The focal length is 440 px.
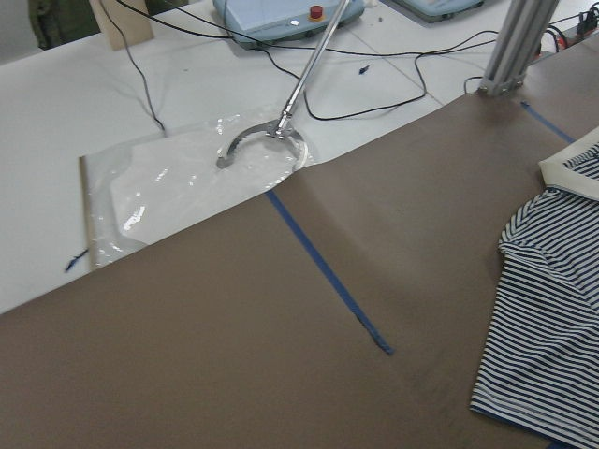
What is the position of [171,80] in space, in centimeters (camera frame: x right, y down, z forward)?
(-25.5, -29.2, 86.8)

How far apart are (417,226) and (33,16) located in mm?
1274

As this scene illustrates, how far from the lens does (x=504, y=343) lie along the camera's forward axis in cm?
43.8

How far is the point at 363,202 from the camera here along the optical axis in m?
0.545

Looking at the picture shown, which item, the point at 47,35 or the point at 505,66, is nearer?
the point at 505,66

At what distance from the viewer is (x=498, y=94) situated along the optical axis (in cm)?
65.8

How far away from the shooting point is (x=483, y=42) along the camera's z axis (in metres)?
0.929

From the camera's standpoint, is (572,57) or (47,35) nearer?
(572,57)

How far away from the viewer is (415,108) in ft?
2.654

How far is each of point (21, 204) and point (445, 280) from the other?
25.32 inches

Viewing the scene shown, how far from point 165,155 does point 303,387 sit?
48.3 cm

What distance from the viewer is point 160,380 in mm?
424

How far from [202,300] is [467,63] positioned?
737 mm

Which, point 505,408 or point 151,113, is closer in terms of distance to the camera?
point 505,408

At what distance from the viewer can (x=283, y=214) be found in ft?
1.759

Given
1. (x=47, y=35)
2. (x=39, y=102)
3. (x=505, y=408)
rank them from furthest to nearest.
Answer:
(x=47, y=35) > (x=39, y=102) > (x=505, y=408)

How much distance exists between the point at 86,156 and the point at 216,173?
231 mm

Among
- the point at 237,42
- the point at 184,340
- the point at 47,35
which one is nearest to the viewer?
the point at 184,340

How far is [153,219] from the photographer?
65.8 cm

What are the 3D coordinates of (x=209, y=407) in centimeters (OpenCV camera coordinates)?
(-8.5, 16.9, 40.8)

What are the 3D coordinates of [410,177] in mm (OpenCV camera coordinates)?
(144, -65, 569)

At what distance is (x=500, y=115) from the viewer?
2.083 ft

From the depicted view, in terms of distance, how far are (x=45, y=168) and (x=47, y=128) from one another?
10.6 cm
